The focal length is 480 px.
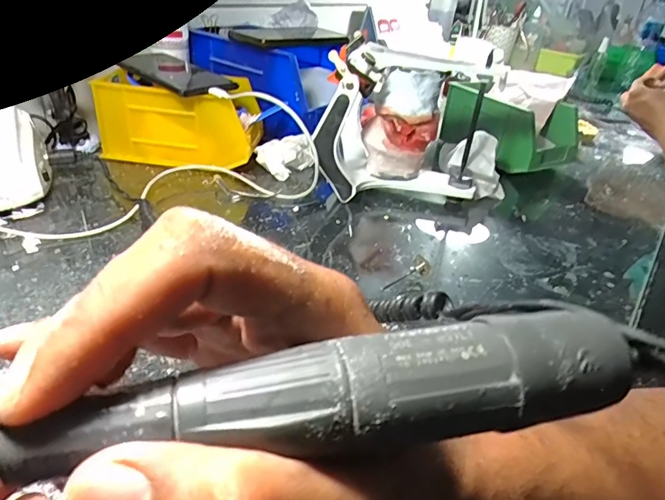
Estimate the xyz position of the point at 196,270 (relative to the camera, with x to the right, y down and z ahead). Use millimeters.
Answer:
(-28, 4, 101)

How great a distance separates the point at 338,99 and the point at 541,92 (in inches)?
15.66

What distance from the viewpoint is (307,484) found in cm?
9.8

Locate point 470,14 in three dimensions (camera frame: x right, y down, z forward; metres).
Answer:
(0.390, -0.664, 1.357)

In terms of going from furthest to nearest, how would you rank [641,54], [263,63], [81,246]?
1. [641,54]
2. [263,63]
3. [81,246]

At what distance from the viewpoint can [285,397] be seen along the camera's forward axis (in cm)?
10.2

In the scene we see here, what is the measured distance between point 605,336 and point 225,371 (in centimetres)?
9.3

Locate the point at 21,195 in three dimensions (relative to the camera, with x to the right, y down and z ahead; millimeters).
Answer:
(-275, -48, 425)

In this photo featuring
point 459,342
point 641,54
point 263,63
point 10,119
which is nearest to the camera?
point 459,342

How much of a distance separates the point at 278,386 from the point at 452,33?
4.124 ft

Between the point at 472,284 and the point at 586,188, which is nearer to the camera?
the point at 472,284

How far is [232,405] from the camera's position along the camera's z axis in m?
0.100

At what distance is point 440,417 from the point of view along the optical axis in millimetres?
107

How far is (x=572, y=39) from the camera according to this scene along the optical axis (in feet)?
4.722

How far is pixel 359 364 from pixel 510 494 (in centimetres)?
9.9

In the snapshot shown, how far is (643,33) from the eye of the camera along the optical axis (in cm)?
132.0

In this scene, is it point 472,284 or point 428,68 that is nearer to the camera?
point 472,284

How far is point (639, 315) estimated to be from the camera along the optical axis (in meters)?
0.399

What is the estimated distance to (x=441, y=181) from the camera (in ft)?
1.794

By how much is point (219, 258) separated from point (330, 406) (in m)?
0.039

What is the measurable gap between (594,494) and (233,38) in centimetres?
61.3

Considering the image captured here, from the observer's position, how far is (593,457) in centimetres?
18.2

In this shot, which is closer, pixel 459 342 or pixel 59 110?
pixel 459 342
